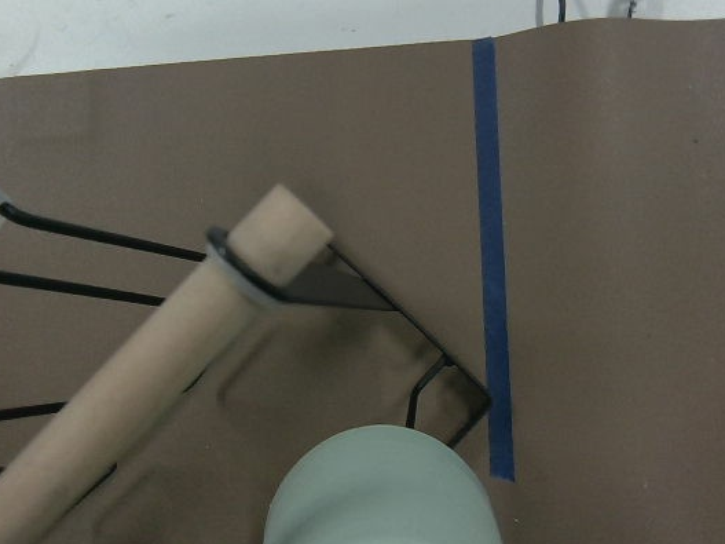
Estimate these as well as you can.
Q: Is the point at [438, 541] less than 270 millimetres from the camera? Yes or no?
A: yes
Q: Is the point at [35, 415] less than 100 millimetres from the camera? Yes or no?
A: no
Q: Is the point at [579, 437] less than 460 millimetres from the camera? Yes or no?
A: yes
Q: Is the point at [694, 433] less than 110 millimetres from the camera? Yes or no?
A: no
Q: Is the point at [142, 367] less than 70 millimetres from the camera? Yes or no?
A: no
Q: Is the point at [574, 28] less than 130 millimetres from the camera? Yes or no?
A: no
